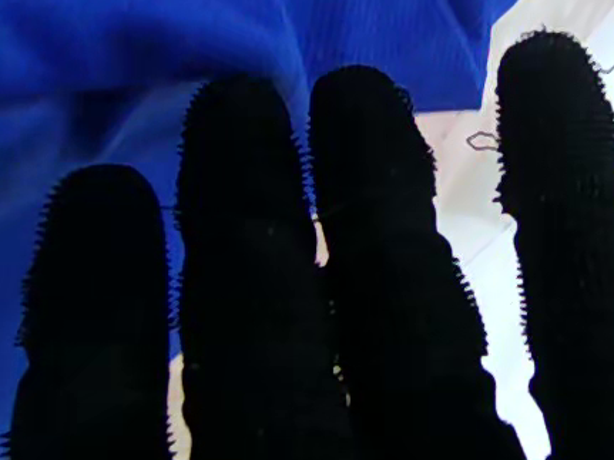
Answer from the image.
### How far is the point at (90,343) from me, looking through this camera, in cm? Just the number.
10.5

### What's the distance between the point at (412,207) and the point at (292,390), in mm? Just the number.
33

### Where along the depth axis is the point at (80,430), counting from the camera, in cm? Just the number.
9.6

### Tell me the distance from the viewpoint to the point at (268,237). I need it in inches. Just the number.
4.1

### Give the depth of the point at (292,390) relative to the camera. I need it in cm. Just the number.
9.3

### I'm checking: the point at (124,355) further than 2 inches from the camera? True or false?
True.

